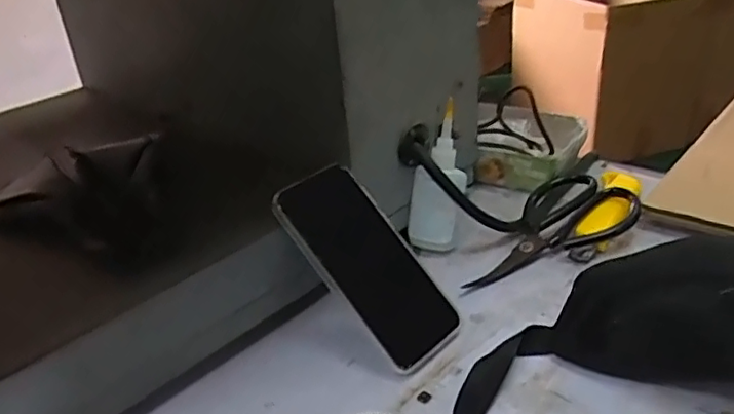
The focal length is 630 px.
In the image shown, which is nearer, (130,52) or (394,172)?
(394,172)

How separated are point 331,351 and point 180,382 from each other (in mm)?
114

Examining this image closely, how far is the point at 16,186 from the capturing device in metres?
0.551

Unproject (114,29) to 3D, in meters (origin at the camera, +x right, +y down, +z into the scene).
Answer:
(-0.296, -0.208, 0.742)

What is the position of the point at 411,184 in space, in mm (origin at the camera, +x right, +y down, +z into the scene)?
(43, -22, 610)

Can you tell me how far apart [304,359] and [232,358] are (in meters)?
0.055

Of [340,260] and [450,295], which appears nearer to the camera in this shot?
[340,260]

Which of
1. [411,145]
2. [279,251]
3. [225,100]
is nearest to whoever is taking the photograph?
[279,251]

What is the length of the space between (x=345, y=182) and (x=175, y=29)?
283mm

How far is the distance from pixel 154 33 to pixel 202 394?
417mm

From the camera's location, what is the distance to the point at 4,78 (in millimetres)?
881

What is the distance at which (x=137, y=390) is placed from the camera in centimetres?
43.5

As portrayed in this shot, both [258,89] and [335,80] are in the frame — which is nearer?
[335,80]

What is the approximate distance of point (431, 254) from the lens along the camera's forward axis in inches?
23.69

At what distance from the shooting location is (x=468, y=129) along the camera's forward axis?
0.699 metres

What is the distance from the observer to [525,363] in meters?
0.462

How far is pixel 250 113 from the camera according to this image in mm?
662

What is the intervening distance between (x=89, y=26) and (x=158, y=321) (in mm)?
498

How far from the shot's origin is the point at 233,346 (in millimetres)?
493

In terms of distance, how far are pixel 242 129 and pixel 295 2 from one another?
9.17 inches

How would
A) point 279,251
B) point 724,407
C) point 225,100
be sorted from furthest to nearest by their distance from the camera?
point 225,100, point 279,251, point 724,407

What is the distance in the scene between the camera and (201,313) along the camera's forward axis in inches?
18.19

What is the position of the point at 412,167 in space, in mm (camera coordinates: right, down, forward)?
(43, -37, 605)
